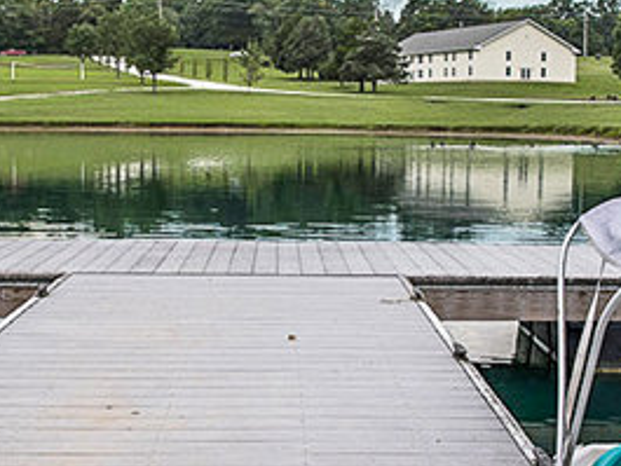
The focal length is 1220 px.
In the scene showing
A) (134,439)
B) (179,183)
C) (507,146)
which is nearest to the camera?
(134,439)

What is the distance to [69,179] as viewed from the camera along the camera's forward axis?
115ft

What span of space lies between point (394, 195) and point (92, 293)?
20.2 m

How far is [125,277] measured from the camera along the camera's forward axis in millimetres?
12546

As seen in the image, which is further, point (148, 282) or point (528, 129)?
point (528, 129)

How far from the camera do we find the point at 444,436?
6.93m

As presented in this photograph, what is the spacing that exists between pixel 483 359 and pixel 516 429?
7001 millimetres

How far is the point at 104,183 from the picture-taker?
1325 inches

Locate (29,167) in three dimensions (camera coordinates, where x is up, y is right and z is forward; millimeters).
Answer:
(2103, -9042, 39520)

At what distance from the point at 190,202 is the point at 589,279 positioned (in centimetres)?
1789

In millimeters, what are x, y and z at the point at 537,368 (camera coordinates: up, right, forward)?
(-1520, 2542, 13525)

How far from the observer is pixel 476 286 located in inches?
474

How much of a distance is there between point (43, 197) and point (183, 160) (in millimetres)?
14808

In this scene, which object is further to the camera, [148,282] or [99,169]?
[99,169]

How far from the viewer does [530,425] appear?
11.2m

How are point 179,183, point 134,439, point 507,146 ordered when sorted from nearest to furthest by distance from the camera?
point 134,439 < point 179,183 < point 507,146

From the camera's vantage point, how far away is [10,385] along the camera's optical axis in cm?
806

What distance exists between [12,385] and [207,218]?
1747 cm

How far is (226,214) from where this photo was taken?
26.5 meters

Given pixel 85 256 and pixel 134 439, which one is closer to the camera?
pixel 134 439

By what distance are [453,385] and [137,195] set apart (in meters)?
23.1

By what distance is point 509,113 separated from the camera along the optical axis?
72.9 m

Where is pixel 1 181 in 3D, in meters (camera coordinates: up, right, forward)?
(1.42, -8.56, 34.02)
